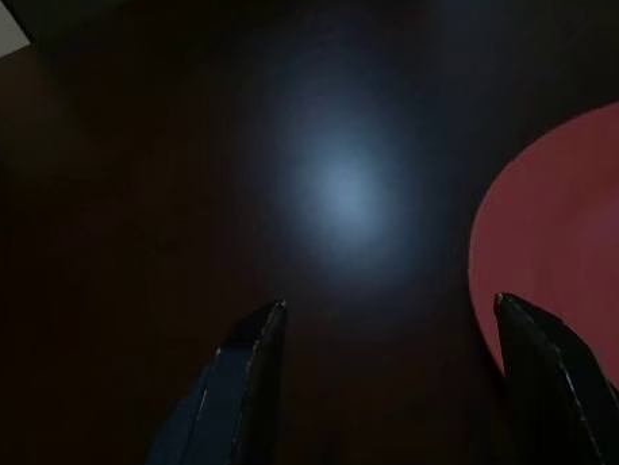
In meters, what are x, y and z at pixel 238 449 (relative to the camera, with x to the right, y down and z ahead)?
(-0.009, 0.028, 0.070)

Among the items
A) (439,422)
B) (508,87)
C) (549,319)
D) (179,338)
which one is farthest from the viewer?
(508,87)

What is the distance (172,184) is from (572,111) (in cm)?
20.9

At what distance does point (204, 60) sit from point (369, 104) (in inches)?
6.04

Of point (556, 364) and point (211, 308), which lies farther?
point (211, 308)

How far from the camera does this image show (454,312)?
200 mm

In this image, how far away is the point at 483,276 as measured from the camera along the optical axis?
0.633ft

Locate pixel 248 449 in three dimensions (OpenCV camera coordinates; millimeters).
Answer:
(-8, 29, 74)

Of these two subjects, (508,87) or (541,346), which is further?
(508,87)

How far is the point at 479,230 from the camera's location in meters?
0.207

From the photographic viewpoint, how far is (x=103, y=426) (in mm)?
203

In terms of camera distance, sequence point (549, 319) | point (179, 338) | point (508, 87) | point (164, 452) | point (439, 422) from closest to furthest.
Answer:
1. point (164, 452)
2. point (549, 319)
3. point (439, 422)
4. point (179, 338)
5. point (508, 87)

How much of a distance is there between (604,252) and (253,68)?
0.261 m

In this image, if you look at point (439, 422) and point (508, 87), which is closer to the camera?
point (439, 422)

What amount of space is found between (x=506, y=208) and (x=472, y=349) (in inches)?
2.37

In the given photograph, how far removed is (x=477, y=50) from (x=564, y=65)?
0.053 m

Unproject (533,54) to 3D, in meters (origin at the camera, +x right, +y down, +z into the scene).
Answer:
(0.126, -0.100, 0.305)

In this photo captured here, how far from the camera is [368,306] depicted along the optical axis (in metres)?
0.211

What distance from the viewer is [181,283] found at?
0.809 feet

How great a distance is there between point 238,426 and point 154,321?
0.565 feet

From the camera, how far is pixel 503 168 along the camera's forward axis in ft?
0.808

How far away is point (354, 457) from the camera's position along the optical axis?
0.556 feet

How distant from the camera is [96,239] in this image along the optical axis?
11.23 inches
